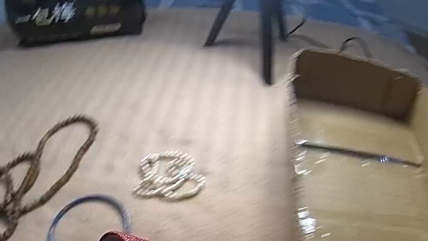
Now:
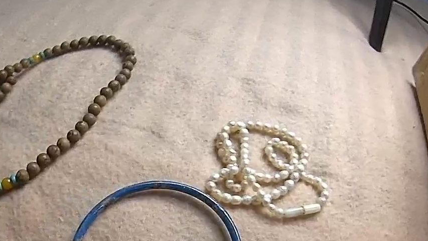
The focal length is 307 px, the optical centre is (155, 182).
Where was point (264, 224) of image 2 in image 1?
[165, 203]
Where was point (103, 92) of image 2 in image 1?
[80, 149]
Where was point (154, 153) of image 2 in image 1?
[107, 178]
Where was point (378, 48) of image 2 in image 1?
[269, 83]
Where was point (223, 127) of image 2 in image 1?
[144, 159]
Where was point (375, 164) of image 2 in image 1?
[242, 162]
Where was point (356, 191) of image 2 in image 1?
[224, 179]
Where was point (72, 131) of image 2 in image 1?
[65, 174]
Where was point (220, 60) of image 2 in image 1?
[145, 121]
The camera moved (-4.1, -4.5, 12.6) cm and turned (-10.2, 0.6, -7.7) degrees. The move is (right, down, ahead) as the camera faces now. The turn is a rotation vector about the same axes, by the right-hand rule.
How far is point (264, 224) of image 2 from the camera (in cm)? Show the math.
Match in image 1: (165, 203)
Lens distortion: too large to triangulate
Depth ≈ 12.7 cm
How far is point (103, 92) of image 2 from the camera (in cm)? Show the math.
Match in image 1: (80, 149)
Lens distortion: too large to triangulate
Depth ≈ 16.2 cm
